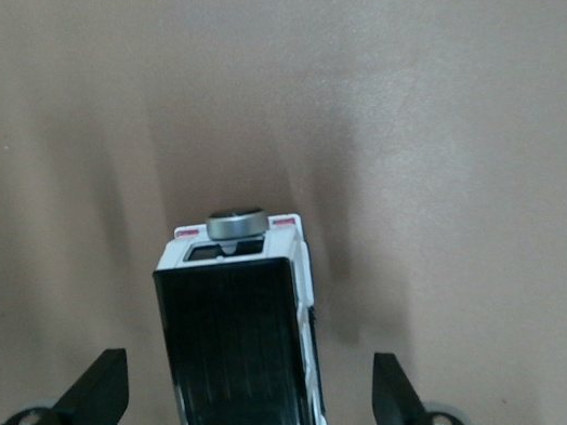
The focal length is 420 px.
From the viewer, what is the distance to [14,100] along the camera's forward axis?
0.171 metres

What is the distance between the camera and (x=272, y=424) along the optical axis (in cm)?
13.0

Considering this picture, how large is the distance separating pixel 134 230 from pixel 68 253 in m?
0.032

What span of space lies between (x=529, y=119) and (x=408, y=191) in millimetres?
54

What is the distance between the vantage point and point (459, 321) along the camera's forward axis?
0.581ft

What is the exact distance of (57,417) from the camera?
109mm

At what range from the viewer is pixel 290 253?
0.125 metres

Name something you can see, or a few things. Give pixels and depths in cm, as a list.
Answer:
- jeep (241, 356): 12.7 cm

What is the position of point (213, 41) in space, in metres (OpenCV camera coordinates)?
(-0.027, -0.067, 0.163)

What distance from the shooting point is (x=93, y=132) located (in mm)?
171

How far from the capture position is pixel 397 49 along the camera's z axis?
0.526 feet

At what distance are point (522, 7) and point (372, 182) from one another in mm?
85

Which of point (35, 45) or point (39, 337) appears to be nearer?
point (35, 45)

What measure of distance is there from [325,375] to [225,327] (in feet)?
0.255

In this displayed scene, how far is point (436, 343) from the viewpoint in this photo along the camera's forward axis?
0.179m

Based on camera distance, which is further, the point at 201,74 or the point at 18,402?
the point at 18,402

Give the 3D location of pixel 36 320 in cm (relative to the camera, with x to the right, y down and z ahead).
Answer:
(-11.1, 4.9, 18.6)
